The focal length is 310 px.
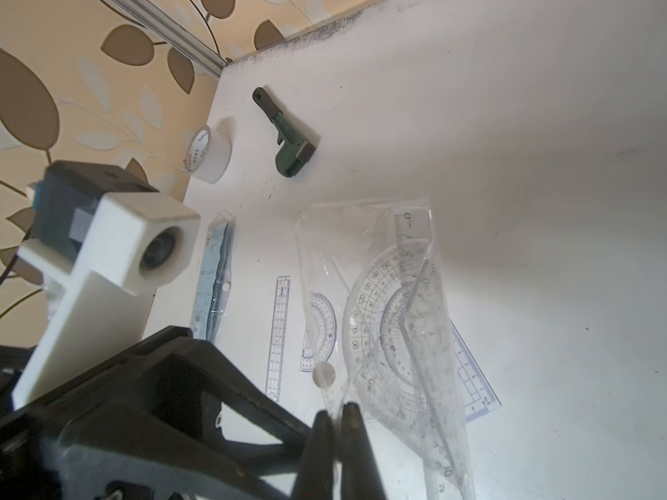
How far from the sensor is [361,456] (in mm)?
74

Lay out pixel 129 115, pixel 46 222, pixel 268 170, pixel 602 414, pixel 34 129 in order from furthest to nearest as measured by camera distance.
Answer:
pixel 129 115 > pixel 34 129 > pixel 268 170 > pixel 602 414 > pixel 46 222

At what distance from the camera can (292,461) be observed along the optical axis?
128 mm

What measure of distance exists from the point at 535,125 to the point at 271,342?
0.362 meters

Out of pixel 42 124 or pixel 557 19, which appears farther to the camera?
pixel 42 124

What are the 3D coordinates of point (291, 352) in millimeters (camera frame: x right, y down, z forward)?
(-52, 119, 385)

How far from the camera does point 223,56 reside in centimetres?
70.7

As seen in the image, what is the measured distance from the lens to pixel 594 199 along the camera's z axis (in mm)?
232

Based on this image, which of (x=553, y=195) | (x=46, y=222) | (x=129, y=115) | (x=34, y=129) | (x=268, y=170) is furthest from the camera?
(x=129, y=115)

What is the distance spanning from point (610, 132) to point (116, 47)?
80.3 centimetres

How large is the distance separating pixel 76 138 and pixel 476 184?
723mm

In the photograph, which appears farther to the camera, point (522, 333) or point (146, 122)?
point (146, 122)

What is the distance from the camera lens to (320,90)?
0.462 metres

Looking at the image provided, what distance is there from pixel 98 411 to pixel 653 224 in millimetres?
324

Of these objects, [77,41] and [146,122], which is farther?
[146,122]

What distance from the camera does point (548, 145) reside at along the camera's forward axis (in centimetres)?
25.8

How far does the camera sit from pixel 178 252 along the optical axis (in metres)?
0.128

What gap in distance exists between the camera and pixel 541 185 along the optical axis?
0.255 m

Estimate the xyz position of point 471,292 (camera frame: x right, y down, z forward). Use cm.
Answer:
(12.0, 3.4, 27.2)

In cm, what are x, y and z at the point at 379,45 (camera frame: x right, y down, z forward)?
(5.9, -24.8, 40.5)

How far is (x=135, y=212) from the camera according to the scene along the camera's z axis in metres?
0.112

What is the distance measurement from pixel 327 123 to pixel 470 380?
1.122 ft

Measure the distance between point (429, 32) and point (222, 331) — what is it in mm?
470
